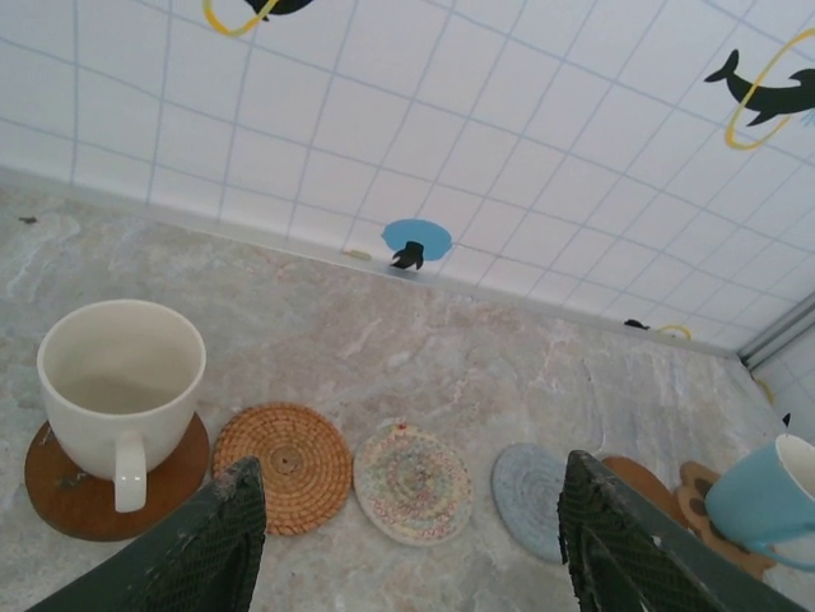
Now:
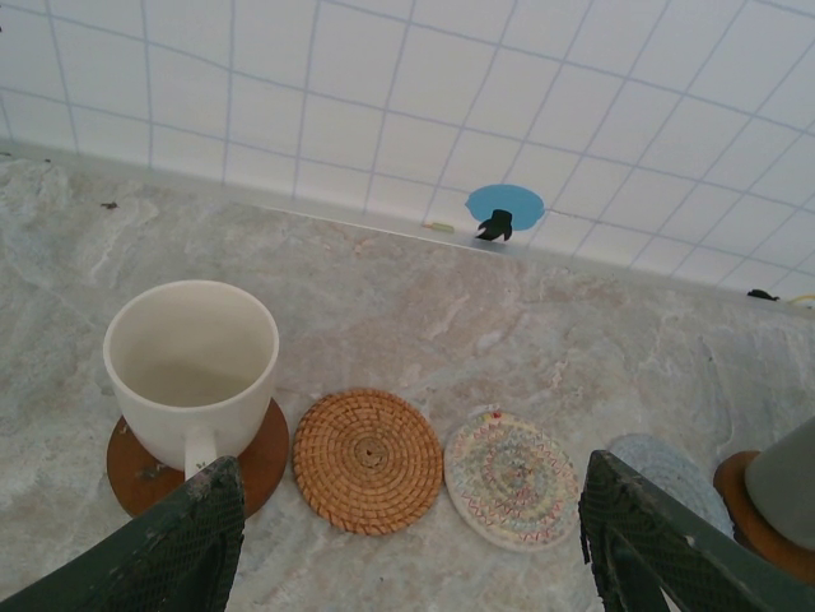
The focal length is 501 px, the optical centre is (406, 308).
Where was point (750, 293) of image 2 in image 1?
[626, 323]
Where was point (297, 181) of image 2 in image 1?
[222, 206]
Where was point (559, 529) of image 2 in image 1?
[453, 526]
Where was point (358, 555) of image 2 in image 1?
[272, 553]
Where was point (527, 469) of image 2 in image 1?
[427, 474]
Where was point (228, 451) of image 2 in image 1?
[153, 457]
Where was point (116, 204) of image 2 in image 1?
[36, 219]
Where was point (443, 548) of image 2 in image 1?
[350, 545]
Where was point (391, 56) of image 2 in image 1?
[317, 100]
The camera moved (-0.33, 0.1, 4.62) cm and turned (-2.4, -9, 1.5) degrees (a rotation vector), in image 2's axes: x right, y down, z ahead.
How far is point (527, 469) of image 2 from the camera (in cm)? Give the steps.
Match in image 1: (427, 474)
Lens distortion: small
With the camera's turn undone = (427, 474) rotated by (2.4, 9, -1.5) degrees = (510, 452)
Parallax in x = 510 - 527 = -17 px
Pixels from centre = 510 - 406 = 104 px
Depth = (focal length × move right - pixels from centre × move ahead) / parallax = (501 × (-0.33) - 104 × 4.62) / (-17) = (-165.33 - 480.48) / (-17) = -645.81 / (-17) = 38.0 cm
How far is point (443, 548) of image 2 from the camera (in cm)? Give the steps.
Match in image 1: (350, 545)
Lens distortion: small
With the camera's turn undone = (350, 545) rotated by (2.4, 9, -1.5) degrees = (435, 519)
Parallax in y = 519 - 548 = -29 px
Pixels from centre = 519 - 308 = 211 px
Depth = (focal length × move down - pixels from centre × move ahead) / parallax = (501 × 0.1 - 211 × 4.62) / (-29) = (50.1 - 974.82) / (-29) = -924.72 / (-29) = 31.9 cm
